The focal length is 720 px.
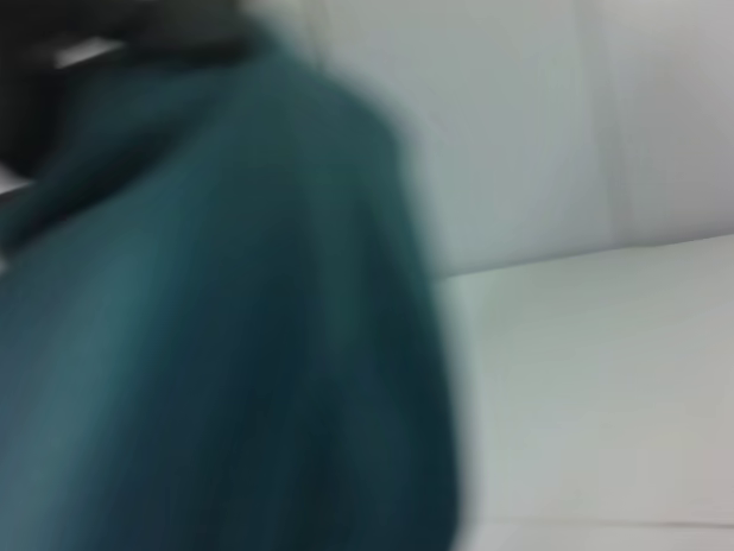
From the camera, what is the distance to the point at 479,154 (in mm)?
1021

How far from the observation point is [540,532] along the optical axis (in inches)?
15.93

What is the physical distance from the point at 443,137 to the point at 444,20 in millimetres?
157

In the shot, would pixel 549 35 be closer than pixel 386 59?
Yes

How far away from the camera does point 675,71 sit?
0.855 metres

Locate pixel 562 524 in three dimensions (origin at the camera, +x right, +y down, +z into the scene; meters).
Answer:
(0.110, 0.140, 0.406)

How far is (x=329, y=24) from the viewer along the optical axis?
1.102 m

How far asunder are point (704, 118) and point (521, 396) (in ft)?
1.534

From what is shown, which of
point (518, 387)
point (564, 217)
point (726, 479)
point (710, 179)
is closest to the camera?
point (726, 479)

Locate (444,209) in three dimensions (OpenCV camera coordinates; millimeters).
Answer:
(116, -99, 1074)

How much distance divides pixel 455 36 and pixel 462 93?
76 mm

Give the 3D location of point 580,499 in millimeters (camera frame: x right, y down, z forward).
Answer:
(125, 132, 424)

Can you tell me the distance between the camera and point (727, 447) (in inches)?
16.95

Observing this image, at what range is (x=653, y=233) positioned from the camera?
0.917 meters

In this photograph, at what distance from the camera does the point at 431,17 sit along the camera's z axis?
100.8cm

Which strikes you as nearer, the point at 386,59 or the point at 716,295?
the point at 716,295

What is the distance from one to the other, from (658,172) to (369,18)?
466 millimetres

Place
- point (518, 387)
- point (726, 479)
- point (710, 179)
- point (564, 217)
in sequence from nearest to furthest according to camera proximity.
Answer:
1. point (726, 479)
2. point (518, 387)
3. point (710, 179)
4. point (564, 217)

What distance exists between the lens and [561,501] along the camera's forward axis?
42.9 cm

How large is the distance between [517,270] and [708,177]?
26.9cm

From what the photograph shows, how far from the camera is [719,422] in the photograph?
0.461 metres

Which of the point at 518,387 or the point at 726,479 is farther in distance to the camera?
the point at 518,387

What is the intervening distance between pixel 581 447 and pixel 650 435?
44mm
